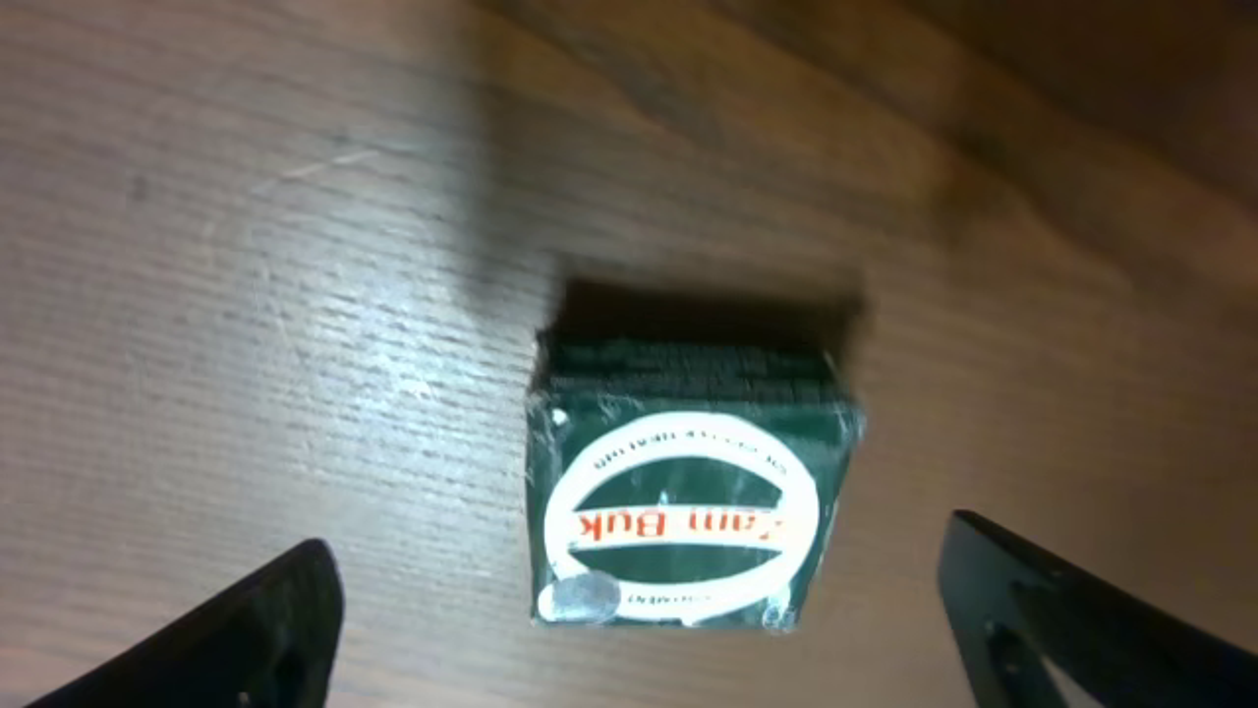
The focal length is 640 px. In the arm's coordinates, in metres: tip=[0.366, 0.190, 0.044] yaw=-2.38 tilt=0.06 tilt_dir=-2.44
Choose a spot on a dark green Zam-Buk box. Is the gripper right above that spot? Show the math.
Dark green Zam-Buk box: at (696, 421)
Spot straight below the gripper: (614, 479)
Error right in the image ≈ 0.015 m
Error up in the image ≈ 0.012 m
Image right, in the arm's axes = (cos(yaw), sin(yaw)) = (cos(-2.38), sin(-2.38)) = (-0.724, -0.690)
Image up, in the arm's axes = (-sin(yaw), cos(yaw)) = (0.690, -0.724)
Move = error right * image right + error up * image up = 0.015 * (-0.724, -0.690) + 0.012 * (0.690, -0.724) = (-0.003, -0.019) m
New position = tip + move = (0.366, 0.190) + (-0.003, -0.019) = (0.363, 0.171) m
Distance to move = sqrt((-0.003)^2 + (-0.019)^2) = 0.019 m
Lined up (within 0.02 m)? 0.019 < 0.02, so yes
